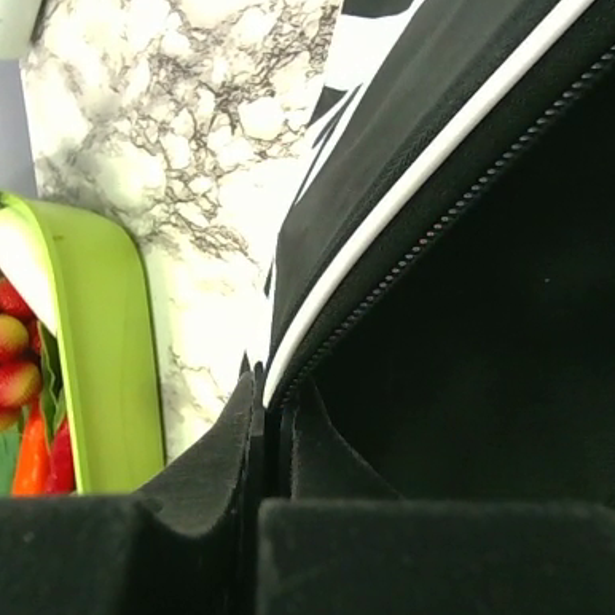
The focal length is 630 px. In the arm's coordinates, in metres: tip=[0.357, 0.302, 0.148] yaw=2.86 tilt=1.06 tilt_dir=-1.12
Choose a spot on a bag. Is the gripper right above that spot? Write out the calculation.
Bag: pixel (542, 279)
Where the gripper would land: (527, 327)
Offset right in the picture ≈ 0.004 m
Offset up in the picture ≈ 0.017 m
Picture right, in the arm's axes = (cos(yaw), sin(yaw)) = (cos(2.86), sin(2.86)) = (-0.961, 0.278)
Picture up, in the arm's axes = (-sin(yaw), cos(yaw)) = (-0.278, -0.961)
Move = offset right * picture right + offset up * picture up = 0.004 * (-0.961, 0.278) + 0.017 * (-0.278, -0.961) = (-0.009, -0.015) m
Target = tip + move = (0.357, 0.302) + (-0.009, -0.015) = (0.348, 0.287) m
Length of the move = sqrt((-0.009)^2 + (-0.015)^2) = 0.017 m
Lined up (within 0.02 m)? 0.017 < 0.02, so yes
